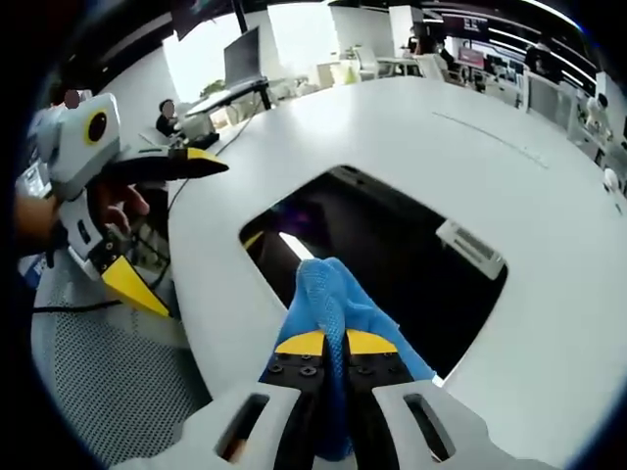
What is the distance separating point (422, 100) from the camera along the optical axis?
1.437 feet

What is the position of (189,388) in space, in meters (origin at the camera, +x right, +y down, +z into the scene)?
(-0.120, 0.129, 0.114)

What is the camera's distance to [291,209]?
8.56 inches

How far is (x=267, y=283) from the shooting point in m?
0.165

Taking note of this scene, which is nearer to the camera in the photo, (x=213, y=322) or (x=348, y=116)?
(x=213, y=322)

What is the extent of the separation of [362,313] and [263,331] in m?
0.080

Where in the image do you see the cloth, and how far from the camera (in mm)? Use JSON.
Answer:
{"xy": [328, 294], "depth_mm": 118}

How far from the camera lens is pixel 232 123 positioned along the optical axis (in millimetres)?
3119

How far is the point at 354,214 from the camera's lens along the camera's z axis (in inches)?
7.71

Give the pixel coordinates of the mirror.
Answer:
[392, 264]

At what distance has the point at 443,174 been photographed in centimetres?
22.0

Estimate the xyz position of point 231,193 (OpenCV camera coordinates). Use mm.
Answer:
(-137, -67, 270)

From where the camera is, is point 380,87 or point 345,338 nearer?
point 345,338

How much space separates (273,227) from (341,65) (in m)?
4.260

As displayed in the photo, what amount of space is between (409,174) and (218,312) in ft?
0.829

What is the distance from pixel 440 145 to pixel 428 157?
5.3cm

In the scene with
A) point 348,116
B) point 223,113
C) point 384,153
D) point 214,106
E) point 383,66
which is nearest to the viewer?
point 384,153

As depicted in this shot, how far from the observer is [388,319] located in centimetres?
12.0

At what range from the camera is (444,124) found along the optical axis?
1.045ft

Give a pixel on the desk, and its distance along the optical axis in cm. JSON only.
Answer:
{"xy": [470, 156], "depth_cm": 24.1}
